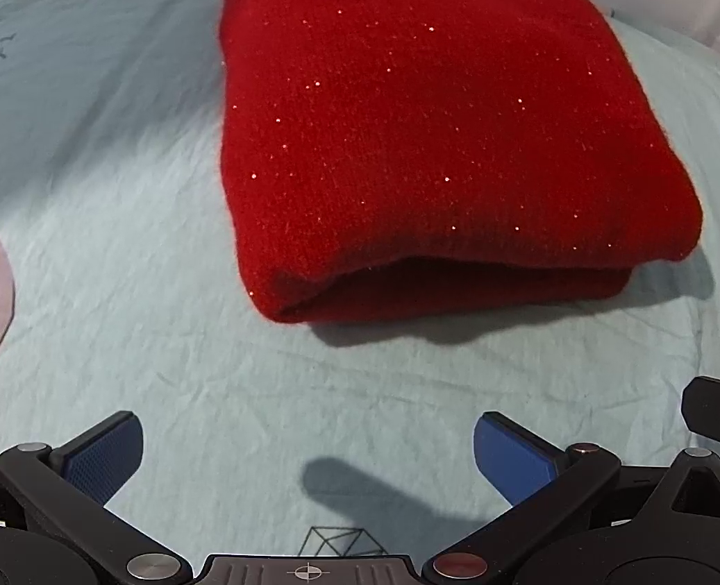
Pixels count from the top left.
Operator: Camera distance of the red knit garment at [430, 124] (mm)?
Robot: 199 mm
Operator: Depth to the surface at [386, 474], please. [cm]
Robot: 22.2 cm
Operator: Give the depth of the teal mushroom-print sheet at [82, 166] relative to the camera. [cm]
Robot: 27.5 cm
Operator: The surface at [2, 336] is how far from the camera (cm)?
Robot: 22.0 cm
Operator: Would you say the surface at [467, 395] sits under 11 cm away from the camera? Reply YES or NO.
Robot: NO
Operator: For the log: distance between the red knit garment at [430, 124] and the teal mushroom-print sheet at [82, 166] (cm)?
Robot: 20.7 cm
